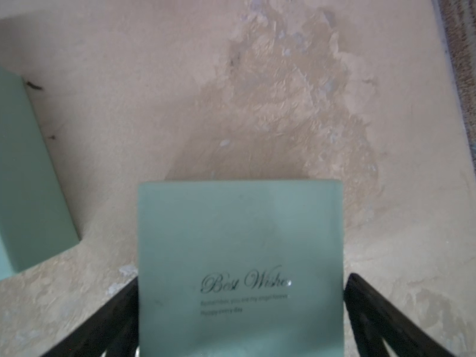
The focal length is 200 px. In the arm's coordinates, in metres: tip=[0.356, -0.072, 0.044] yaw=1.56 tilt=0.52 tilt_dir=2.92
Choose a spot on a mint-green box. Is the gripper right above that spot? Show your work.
Mint-green box: at (18, 225)
Going straight down, the gripper lands at: (241, 265)
Offset right in the image: about -0.099 m
Offset up in the image: about 0.031 m
Image right, in the arm's axes = (cos(yaw), sin(yaw)) = (cos(1.56), sin(1.56)) = (0.011, 1.000)
Image up, in the arm's axes = (-sin(yaw), cos(yaw)) = (-1.000, 0.011)
Move = offset right * image right + offset up * image up = -0.099 * (0.011, 1.000) + 0.031 * (-1.000, 0.011) = (-0.032, -0.099) m
Goal = tip + move = (0.356, -0.072) + (-0.032, -0.099) = (0.324, -0.171) m
Length of the move = sqrt((-0.032)^2 + (-0.099)^2) = 0.104 m
Lined up (within 0.02 m)? 0.104 >= 0.02, so no
